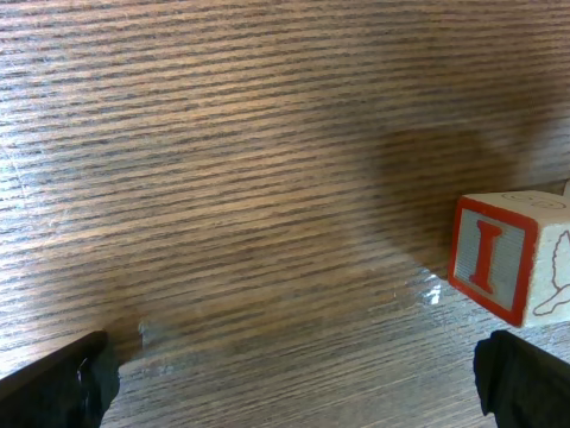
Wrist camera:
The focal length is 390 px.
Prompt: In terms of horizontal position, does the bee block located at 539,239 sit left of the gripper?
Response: No.

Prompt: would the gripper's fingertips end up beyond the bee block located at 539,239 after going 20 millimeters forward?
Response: Yes.

